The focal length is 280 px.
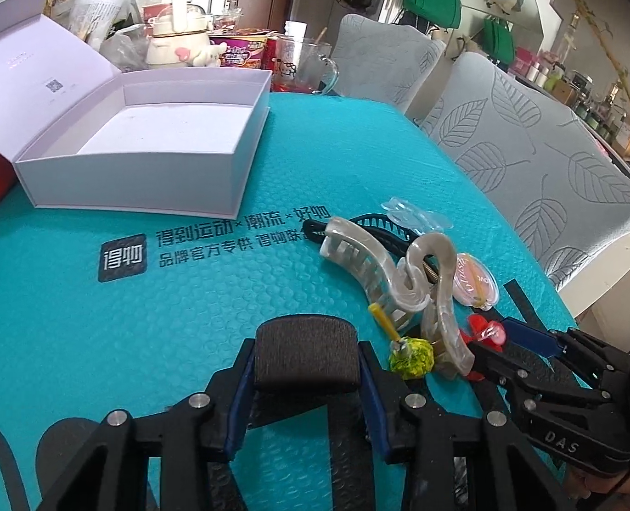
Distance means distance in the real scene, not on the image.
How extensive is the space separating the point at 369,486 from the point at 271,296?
12.5cm

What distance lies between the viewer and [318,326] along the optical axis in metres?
0.099

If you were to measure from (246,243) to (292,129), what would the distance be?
193 mm

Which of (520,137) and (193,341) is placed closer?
(193,341)

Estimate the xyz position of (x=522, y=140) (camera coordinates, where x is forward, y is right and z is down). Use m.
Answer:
(0.362, 0.362, -0.206)

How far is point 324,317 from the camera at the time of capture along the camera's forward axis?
0.102m

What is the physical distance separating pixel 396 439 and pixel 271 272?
135 mm

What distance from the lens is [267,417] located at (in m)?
0.123

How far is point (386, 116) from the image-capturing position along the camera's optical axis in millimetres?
385

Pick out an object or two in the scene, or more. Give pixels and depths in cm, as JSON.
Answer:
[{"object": "blush compact", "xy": [474, 280], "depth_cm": 20.1}, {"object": "yellow-green lollipop", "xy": [411, 358], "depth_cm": 14.1}, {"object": "dark brown block", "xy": [306, 352], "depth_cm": 9.2}, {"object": "teal mat", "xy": [122, 321], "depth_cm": 13.5}]

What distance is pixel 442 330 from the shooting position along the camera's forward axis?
144mm

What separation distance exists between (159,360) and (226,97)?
12.96 inches

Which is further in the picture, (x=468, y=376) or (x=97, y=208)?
(x=97, y=208)

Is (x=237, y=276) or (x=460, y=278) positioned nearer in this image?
(x=237, y=276)

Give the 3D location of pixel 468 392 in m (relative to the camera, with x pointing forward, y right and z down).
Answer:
(0.151, 0.104, 0.089)

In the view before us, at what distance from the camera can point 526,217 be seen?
0.361m

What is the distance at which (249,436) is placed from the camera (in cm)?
11.4

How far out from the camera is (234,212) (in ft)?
0.666
